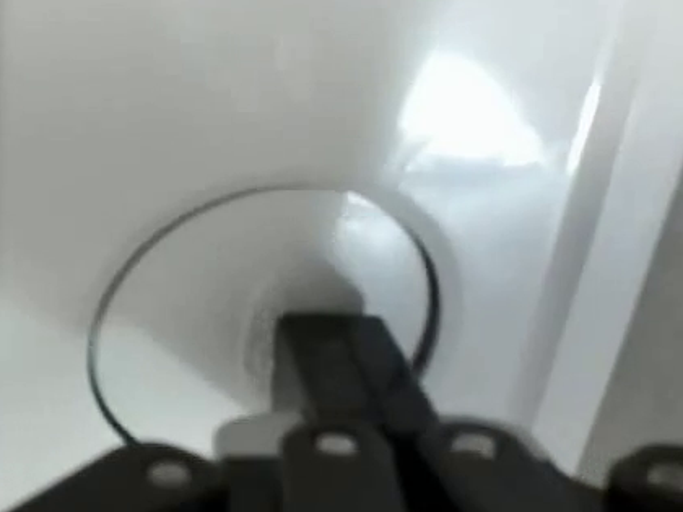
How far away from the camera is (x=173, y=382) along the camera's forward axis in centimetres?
18.3

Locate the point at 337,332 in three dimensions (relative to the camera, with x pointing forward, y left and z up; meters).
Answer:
(0.160, 0.001, -0.010)

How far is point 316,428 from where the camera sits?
0.13 metres

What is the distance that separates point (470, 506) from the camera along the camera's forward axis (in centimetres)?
12.0

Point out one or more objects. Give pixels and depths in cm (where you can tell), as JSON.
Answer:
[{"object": "white lid", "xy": [210, 28]}, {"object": "round button", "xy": [192, 321], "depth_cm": 17.9}]

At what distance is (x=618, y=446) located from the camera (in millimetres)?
442

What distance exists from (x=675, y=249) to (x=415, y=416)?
10.91 inches

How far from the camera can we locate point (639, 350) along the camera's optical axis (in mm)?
419

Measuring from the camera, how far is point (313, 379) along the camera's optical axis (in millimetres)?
146

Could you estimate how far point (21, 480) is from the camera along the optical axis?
0.605ft

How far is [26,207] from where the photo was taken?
164 mm

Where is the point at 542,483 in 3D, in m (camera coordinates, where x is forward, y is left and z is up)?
(0.125, -0.020, -0.023)

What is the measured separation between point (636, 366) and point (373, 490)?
0.32m
